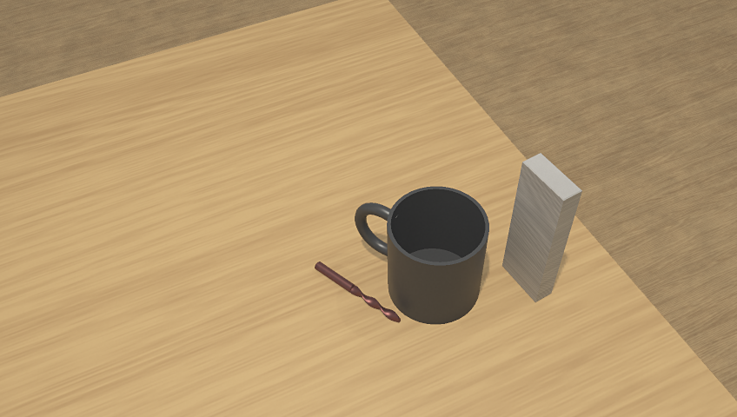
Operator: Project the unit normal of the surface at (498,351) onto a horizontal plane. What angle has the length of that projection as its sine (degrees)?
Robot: 0
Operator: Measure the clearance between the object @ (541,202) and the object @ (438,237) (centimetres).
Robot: 2.4
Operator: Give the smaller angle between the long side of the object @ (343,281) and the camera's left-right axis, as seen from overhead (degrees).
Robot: 39
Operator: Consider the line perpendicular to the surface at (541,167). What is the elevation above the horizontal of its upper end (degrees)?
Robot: 90
